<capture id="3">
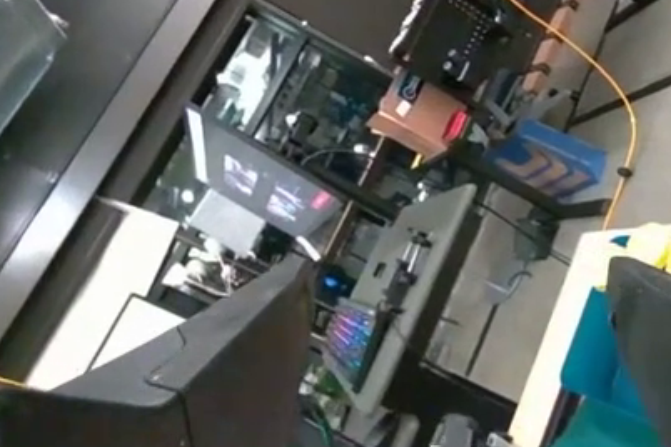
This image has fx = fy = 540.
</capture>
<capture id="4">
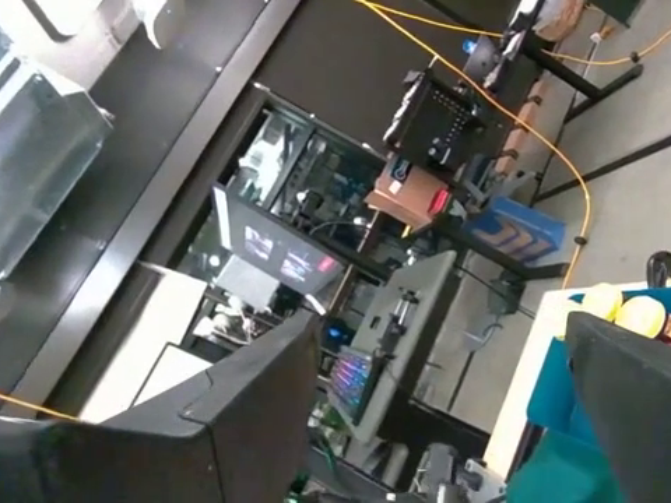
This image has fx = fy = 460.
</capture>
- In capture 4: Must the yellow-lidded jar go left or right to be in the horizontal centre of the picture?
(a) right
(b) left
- b
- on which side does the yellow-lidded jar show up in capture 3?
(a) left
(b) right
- b
